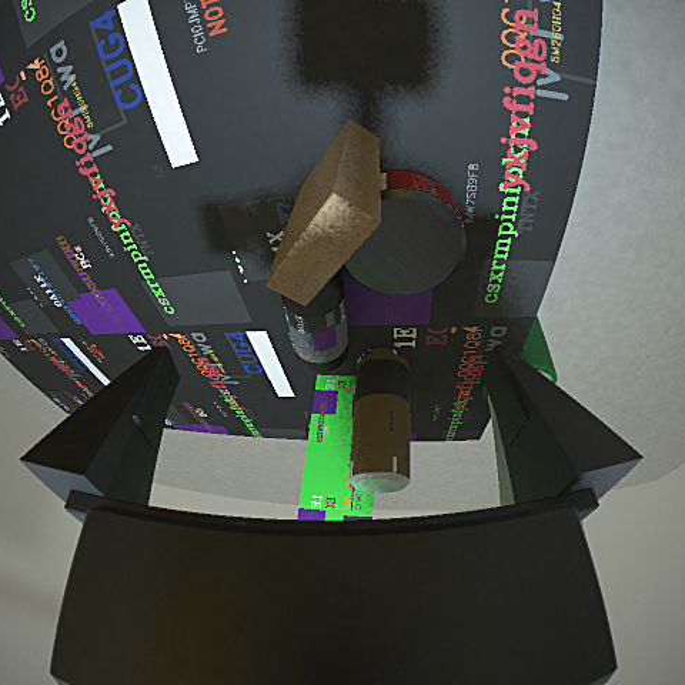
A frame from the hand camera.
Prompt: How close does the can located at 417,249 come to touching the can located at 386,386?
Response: 9.7cm.

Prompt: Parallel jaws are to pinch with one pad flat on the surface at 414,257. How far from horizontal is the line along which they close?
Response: 90°.

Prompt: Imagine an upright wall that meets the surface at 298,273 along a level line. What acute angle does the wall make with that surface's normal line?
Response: 0°.

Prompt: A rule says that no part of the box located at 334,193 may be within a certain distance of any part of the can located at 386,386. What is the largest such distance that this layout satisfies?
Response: 16.2cm.

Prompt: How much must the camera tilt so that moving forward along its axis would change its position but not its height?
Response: 39°.

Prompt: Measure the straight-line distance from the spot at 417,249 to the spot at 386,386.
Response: 14.3cm.

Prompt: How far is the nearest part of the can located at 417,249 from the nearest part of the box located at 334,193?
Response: 0.7cm.

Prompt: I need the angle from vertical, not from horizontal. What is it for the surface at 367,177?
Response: 0°.

